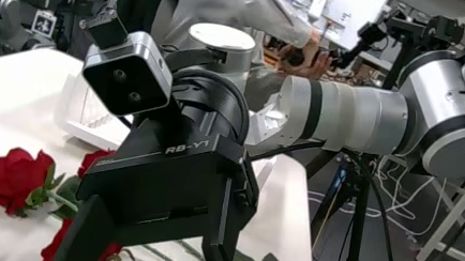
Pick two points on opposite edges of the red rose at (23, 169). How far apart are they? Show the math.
True size ≈ 7.2 cm
Edge pixels: (23, 150), (23, 206)
Size in pixels = 206 - 150 = 56 px
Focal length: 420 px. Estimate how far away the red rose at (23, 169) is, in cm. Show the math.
Depth = focal length × true size / size in pixels = 420 × 7.2 / 56 = 54.0 cm
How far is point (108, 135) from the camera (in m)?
0.773
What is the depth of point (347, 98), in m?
0.441
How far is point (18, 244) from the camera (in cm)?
47.9
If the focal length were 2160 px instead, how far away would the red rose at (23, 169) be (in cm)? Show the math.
Depth = focal length × true size / size in pixels = 2160 × 7.2 / 56 = 277.7 cm
